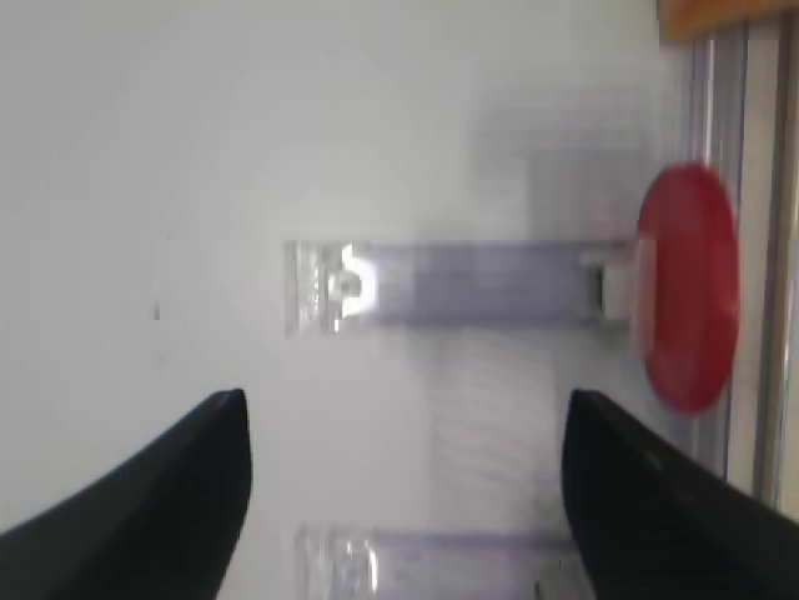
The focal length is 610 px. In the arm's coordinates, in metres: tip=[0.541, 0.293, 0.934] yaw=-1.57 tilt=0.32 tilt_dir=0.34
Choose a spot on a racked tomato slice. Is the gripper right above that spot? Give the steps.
Racked tomato slice: pixel (687, 301)
Spot straight below the gripper: (437, 310)
Gap right in the image ≈ 0.083 m
Gap up in the image ≈ 0.013 m
Image right, in the arm's axes = (cos(yaw), sin(yaw)) = (cos(-1.57), sin(-1.57)) = (0.001, -1.000)
Image up, in the arm's axes = (-sin(yaw), cos(yaw)) = (1.000, 0.001)
Move = gap right × image right + gap up × image up = 0.083 × (0.001, -1.000) + 0.013 × (1.000, 0.001) = (0.013, -0.083) m
Goal = tip + move = (0.541, 0.293) + (0.013, -0.083) = (0.554, 0.210) m
Length of the move = √(0.013² + (-0.083)²) = 0.084 m
Lined up (within 0.02 m)? 0.084 ≥ 0.02, so no
